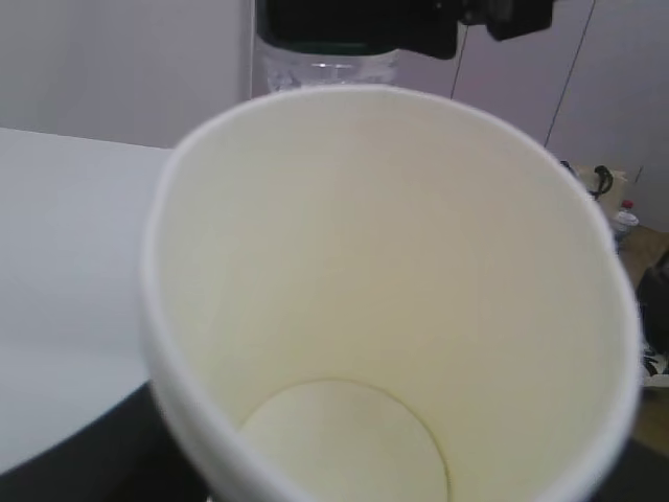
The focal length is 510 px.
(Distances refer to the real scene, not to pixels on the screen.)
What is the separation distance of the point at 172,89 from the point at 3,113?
0.51 meters

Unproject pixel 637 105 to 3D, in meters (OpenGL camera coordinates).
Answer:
(1.090, 0.464, -1.871)

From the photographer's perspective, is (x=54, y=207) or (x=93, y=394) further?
(x=54, y=207)

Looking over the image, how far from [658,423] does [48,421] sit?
133.7 centimetres

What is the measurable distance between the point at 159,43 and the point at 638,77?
5.309 feet

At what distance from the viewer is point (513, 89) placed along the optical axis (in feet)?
6.03

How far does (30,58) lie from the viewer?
0.73 m

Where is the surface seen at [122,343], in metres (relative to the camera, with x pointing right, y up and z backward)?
(-0.116, -0.060, -0.283)

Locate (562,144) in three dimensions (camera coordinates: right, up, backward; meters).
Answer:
(0.865, 0.337, -1.962)

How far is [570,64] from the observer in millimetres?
1788

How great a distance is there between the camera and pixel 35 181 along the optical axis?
420 mm

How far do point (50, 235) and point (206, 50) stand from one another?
1.05 meters

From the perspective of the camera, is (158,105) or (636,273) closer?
(158,105)

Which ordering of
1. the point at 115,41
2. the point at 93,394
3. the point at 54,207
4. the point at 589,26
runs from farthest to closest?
the point at 589,26 → the point at 115,41 → the point at 54,207 → the point at 93,394

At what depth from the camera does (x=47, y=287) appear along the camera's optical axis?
1.032 feet

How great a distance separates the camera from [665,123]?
1.90 m

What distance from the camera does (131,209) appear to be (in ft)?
1.33

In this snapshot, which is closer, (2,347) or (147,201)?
(2,347)

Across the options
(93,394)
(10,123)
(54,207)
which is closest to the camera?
(93,394)

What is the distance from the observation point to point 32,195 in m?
0.40

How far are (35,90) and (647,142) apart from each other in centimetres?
199.9

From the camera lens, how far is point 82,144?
494 millimetres

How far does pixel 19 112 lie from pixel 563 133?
5.875 ft
